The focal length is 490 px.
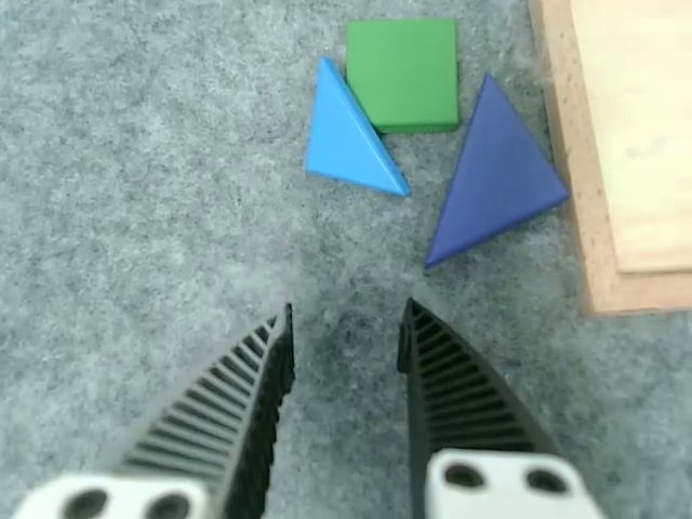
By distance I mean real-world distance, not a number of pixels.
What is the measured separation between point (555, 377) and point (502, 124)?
0.08 m

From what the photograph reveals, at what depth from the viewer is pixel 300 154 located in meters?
0.16

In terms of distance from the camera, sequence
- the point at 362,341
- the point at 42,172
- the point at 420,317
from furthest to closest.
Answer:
the point at 42,172 > the point at 362,341 > the point at 420,317

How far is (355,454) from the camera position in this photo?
0.14m

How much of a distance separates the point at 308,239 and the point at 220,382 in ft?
0.22

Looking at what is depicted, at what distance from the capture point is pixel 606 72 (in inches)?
6.14

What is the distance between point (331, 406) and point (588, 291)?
0.268 feet

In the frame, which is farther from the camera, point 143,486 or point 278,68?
point 278,68

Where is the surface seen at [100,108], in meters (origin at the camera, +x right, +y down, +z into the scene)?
(-0.087, -0.055, 0.173)

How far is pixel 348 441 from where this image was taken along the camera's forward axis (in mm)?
141

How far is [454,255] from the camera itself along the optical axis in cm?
15.2

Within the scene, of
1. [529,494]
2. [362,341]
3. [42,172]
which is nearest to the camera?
[529,494]

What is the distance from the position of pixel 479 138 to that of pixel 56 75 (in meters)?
0.15

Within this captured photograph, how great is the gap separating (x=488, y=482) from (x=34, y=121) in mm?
187

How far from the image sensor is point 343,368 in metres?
0.15

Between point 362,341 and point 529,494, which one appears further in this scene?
point 362,341

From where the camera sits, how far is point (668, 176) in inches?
5.81

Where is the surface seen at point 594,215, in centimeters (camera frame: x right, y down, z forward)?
(7.4, -1.5, 14.6)

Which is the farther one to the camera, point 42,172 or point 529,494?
point 42,172

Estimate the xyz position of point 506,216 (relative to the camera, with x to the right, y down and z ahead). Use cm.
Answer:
(4.8, -1.4, 14.6)

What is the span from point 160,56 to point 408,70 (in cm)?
8.9

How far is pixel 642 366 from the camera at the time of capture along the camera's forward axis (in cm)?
14.3

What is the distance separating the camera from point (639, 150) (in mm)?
150
